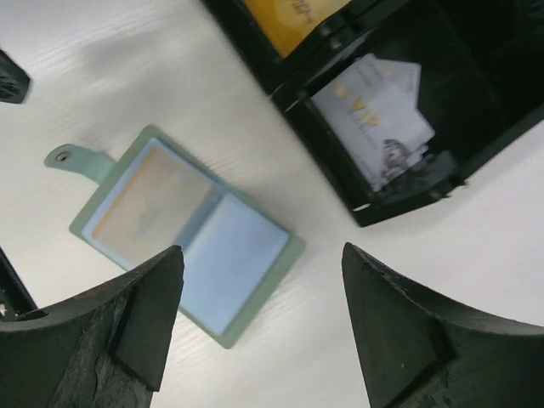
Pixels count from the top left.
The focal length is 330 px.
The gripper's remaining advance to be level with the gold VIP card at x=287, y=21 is 7.7 inches.
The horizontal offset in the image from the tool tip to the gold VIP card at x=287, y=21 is 0.7 inches to the right.
